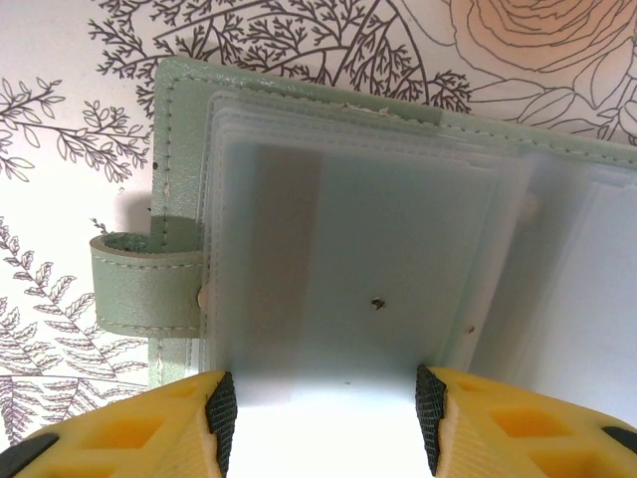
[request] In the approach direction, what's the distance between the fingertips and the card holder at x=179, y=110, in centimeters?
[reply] 1.5 cm
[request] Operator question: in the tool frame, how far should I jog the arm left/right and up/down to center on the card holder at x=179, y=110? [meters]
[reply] left by 0.031 m / up by 0.062 m
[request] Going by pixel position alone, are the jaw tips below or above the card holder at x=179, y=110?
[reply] below
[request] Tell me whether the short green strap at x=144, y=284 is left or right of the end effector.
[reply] left
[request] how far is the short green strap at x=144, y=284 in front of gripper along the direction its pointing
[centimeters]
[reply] 0.5 cm
